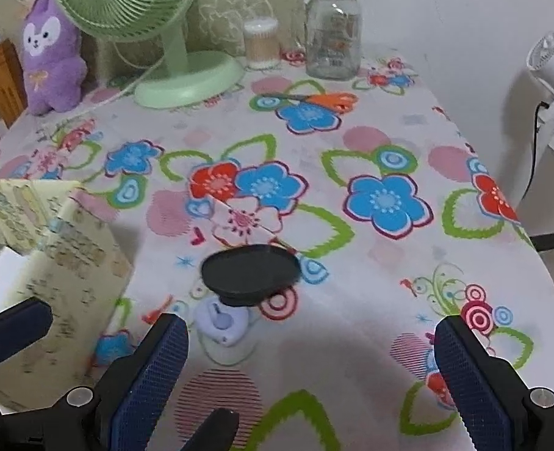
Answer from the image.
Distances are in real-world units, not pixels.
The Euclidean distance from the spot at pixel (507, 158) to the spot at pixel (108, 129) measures 857 millimeters.
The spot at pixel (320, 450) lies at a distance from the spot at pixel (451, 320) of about 140 millimeters.
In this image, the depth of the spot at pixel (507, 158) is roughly 787 millimeters.
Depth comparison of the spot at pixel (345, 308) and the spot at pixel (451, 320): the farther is the spot at pixel (345, 308).
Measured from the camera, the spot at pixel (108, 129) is 470 millimeters away.
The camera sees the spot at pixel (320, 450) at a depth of 192 millimeters.
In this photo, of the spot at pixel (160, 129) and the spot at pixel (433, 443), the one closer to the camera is the spot at pixel (433, 443).
